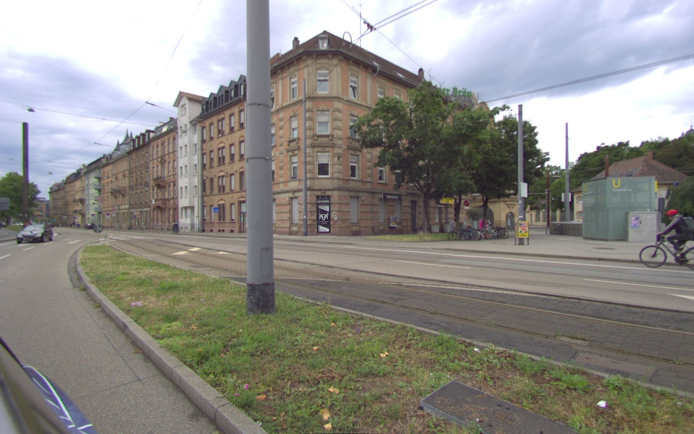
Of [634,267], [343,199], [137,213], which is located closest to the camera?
[634,267]

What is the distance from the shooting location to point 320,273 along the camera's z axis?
33.6ft

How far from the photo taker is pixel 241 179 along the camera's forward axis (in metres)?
39.8

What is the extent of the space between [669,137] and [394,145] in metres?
86.2

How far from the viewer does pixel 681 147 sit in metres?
75.5

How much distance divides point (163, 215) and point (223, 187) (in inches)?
804

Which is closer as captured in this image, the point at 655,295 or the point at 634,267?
the point at 655,295

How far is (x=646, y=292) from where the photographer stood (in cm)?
717

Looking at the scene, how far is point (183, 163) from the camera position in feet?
163

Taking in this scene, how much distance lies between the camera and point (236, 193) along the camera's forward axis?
40.0 m

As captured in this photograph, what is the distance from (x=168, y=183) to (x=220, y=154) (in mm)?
17370

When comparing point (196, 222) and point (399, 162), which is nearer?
point (399, 162)

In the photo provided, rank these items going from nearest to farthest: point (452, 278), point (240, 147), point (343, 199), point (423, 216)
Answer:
point (452, 278), point (343, 199), point (423, 216), point (240, 147)

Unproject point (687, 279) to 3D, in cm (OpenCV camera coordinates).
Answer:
(858, 153, 895)

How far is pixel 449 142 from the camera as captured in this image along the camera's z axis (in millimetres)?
25442

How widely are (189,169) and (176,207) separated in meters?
8.15

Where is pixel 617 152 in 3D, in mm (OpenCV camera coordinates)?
(59978, -13488, 78526)

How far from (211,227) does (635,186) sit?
41.3 m

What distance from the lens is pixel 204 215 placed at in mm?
46550

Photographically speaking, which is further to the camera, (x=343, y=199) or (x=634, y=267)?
(x=343, y=199)

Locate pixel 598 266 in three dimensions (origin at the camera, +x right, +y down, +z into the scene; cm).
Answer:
(844, 161, 1185)

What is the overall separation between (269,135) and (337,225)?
25.5 m

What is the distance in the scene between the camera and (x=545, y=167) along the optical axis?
36.8m
